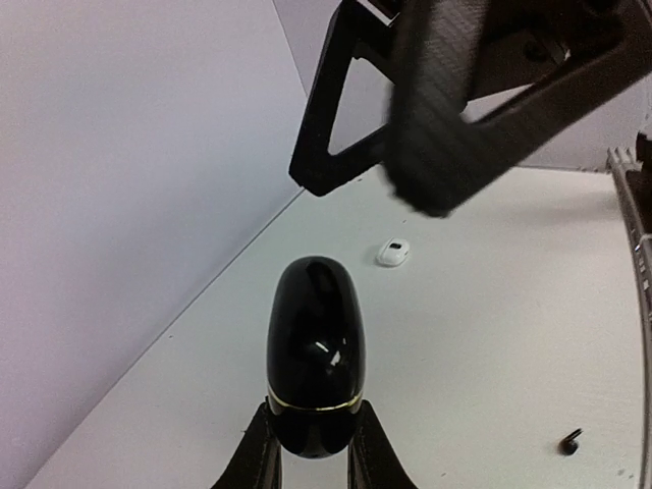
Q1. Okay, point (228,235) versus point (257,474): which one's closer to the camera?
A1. Point (257,474)

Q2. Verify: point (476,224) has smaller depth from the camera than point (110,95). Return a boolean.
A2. False

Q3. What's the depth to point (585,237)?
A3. 43.3 centimetres

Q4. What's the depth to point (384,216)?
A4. 66.2 centimetres

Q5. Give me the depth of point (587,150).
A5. 58.1 centimetres

